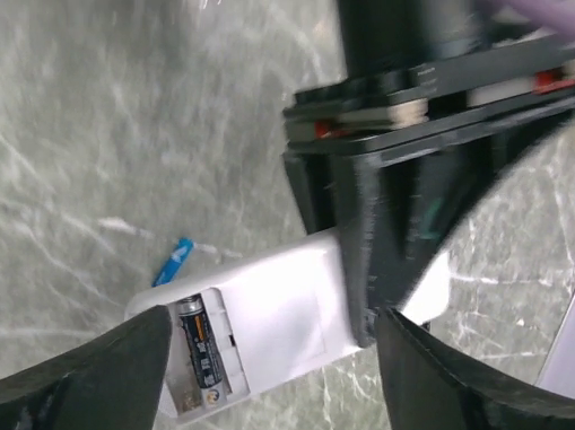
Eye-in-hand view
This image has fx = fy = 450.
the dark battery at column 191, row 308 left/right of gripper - left
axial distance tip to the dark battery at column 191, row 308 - 7 millimeters
